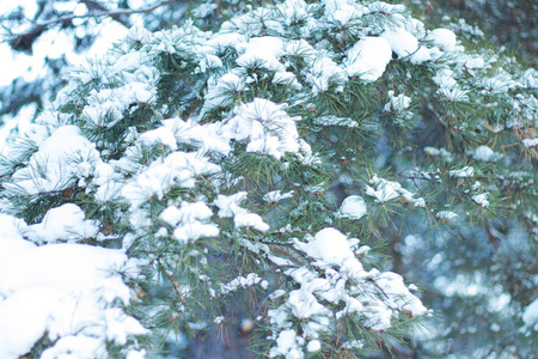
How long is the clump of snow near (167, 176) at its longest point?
roughly 7.5 inches
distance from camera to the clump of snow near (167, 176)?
roughly 43.2 inches
